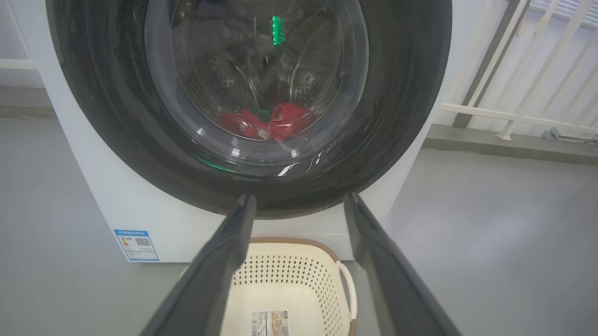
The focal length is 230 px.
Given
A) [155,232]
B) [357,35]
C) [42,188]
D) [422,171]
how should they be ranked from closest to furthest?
[357,35]
[155,232]
[42,188]
[422,171]

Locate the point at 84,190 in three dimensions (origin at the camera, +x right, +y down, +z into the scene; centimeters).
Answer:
(-68.9, 8.7, 71.4)

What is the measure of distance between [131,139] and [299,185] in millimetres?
258

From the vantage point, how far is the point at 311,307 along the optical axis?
20.03 inches

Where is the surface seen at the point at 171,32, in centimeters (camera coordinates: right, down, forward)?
(-16.9, -17.7, 29.9)

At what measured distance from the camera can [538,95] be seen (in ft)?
4.141

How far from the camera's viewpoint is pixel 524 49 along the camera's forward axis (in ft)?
3.758

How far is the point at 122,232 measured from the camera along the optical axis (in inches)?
18.73

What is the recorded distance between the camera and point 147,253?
0.523m

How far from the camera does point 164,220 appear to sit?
1.512 ft

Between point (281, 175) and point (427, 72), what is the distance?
260 millimetres

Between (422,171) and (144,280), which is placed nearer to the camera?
(144,280)

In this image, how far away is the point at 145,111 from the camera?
1.037ft

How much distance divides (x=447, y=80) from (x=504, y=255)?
704 millimetres

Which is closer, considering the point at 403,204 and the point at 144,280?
the point at 144,280

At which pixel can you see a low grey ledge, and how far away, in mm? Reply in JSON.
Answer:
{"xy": [509, 147], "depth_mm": 1261}

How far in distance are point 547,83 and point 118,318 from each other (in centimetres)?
212.2

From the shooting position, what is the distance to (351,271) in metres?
0.595
